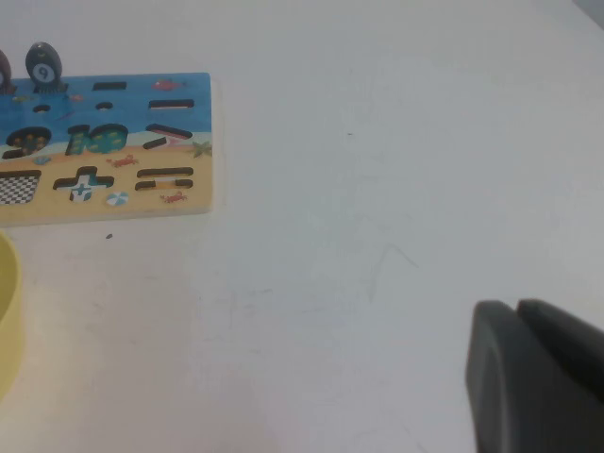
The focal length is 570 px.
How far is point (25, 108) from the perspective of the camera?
17.18 inches

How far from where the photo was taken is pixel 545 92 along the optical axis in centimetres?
45.3

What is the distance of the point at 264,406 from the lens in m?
0.245

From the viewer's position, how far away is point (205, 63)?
0.499m

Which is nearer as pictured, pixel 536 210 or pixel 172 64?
pixel 536 210

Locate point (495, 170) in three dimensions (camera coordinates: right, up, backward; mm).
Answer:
(132, 41, -375)

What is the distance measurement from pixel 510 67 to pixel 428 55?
0.226 ft

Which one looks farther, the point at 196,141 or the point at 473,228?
the point at 196,141

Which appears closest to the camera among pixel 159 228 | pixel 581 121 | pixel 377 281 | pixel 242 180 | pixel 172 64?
pixel 377 281

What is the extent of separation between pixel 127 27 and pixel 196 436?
449 mm

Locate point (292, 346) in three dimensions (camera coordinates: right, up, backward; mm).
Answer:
(-1, -54, -269)

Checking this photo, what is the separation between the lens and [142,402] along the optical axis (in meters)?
0.247

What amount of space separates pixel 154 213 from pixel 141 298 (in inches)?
2.67

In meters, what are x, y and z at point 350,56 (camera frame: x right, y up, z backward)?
(0.050, 0.158, -0.509)

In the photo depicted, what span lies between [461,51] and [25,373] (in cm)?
43.4

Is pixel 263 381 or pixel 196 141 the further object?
pixel 196 141

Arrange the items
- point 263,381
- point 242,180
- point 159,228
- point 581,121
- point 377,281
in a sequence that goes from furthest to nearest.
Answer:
point 581,121 → point 242,180 → point 159,228 → point 377,281 → point 263,381

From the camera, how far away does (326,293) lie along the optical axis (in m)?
0.294

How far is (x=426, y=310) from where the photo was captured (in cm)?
28.5

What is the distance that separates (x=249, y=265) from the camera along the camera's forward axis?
31.1cm

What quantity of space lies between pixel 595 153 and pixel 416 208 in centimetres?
14.0

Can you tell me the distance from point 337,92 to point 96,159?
19.3cm

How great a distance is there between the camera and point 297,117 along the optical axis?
0.429 metres
